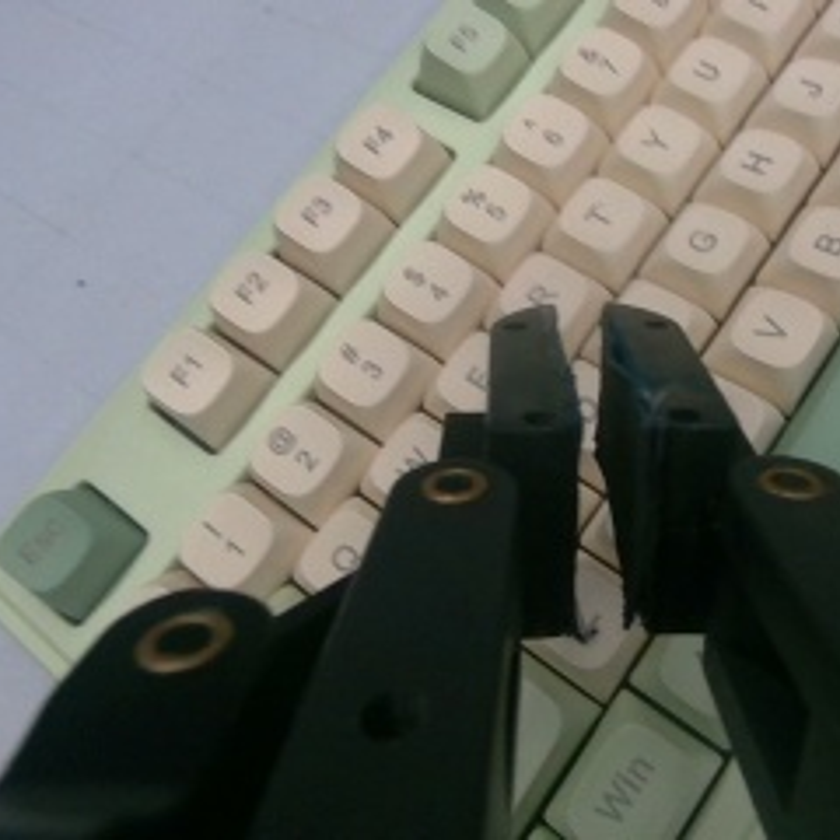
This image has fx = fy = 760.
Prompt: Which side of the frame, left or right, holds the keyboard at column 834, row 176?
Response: right

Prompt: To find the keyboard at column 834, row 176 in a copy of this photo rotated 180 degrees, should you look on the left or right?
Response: left

